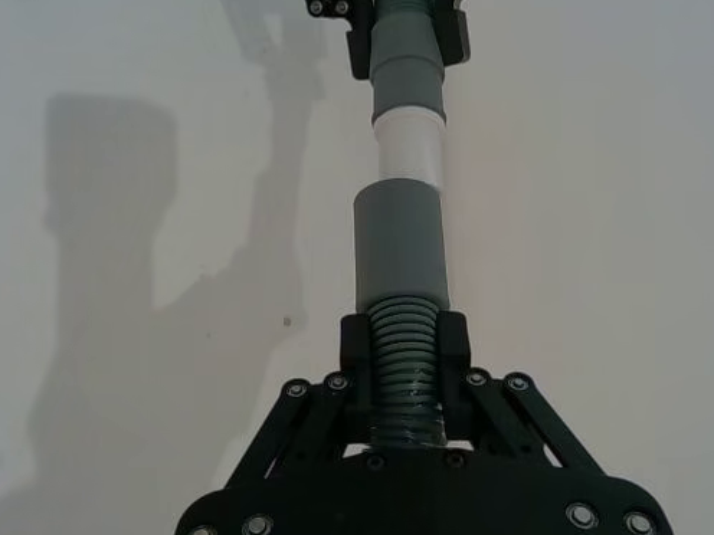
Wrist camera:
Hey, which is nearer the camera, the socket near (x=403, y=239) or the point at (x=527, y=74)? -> socket near (x=403, y=239)
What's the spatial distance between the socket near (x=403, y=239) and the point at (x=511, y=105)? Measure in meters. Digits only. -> 0.211
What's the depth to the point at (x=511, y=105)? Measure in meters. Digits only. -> 0.342
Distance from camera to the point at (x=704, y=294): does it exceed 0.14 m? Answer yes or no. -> yes
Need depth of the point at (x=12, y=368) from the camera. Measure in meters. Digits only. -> 0.221
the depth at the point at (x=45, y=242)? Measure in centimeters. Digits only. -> 23.7
